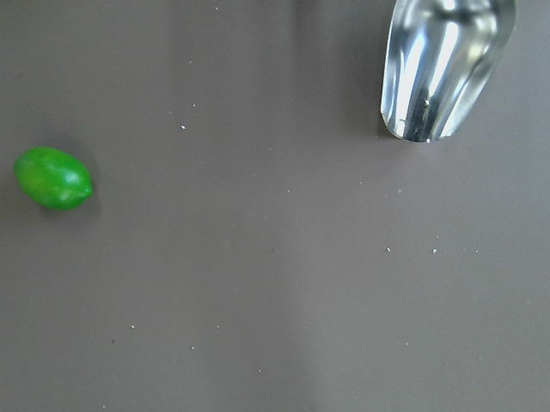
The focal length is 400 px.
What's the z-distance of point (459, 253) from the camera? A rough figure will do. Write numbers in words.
thirty-six centimetres
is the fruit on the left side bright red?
No, it's green.
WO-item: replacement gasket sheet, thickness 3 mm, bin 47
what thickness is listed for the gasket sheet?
The gasket sheet is listed at 3 mm thick.
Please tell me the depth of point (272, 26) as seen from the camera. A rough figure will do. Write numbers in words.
thirty-seven centimetres
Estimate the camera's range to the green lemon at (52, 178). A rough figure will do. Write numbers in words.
thirty-five centimetres
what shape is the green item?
Oval, with a slightly pointed end.
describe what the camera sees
A plain grey-brown surface fills the view, with a few small pale specks scattered on it. A green fruit sits on the left, and a shiny metal scoop-like object comes in from the top edge on the right.
